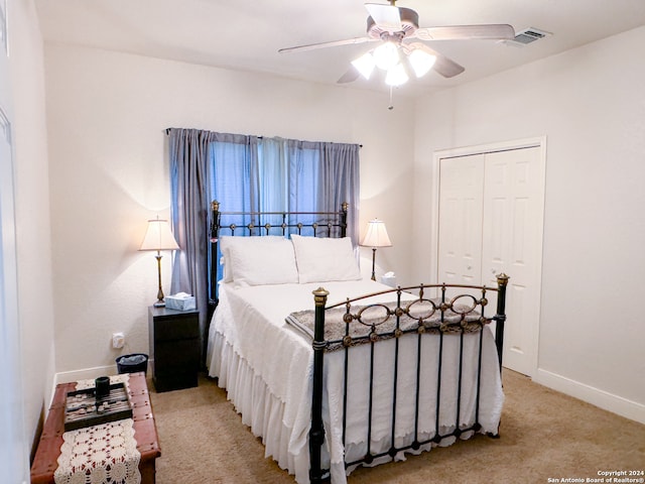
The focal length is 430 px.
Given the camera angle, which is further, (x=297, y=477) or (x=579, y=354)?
(x=579, y=354)

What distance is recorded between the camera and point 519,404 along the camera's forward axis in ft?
10.5

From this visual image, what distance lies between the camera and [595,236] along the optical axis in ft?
10.5

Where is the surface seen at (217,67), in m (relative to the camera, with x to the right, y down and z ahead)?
(-0.94, -1.56, 3.83)

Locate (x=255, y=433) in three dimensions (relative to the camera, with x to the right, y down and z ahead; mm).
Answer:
(-415, 1184, 2672)

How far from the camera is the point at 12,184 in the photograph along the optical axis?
89 cm

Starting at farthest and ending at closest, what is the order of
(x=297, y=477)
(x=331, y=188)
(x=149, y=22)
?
(x=331, y=188), (x=149, y=22), (x=297, y=477)

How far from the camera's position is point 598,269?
3189 mm

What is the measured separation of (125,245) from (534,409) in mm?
3418

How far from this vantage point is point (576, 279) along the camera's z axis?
10.9 ft

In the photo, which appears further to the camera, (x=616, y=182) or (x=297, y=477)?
(x=616, y=182)

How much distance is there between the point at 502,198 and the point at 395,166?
50.6 inches

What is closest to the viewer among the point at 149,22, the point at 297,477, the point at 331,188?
the point at 297,477

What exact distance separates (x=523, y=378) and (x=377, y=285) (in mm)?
1507

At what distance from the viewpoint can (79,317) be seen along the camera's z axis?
3463 mm

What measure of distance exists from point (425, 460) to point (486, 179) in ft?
8.74

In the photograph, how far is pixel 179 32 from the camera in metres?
3.08

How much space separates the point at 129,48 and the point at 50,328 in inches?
87.7

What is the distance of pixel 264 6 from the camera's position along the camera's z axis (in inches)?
104

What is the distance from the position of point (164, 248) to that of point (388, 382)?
2081mm

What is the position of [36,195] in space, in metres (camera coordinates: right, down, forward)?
(-1.73, -0.28, 2.62)

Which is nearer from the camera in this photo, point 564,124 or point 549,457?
point 549,457

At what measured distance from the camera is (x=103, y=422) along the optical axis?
6.59 ft
